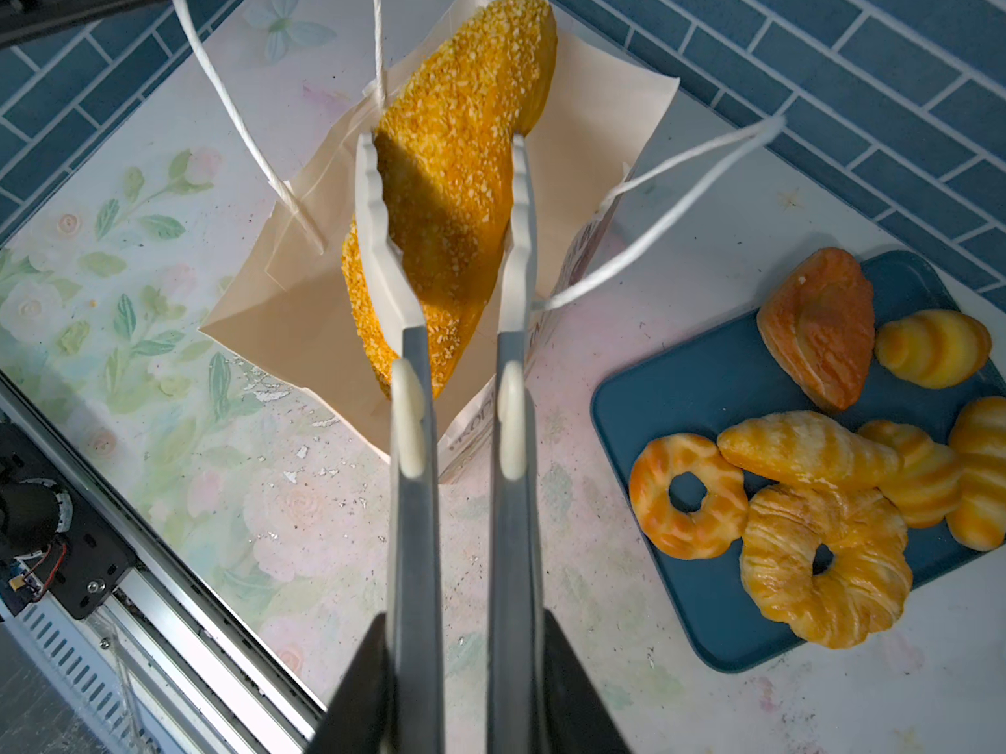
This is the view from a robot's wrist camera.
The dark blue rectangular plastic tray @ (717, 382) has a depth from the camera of 17.4 inches.
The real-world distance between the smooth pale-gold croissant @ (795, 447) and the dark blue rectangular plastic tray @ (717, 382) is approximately 3.6 inches.
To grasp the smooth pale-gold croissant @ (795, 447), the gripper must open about 2.3 inches.
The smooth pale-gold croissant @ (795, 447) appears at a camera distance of 14.5 inches.
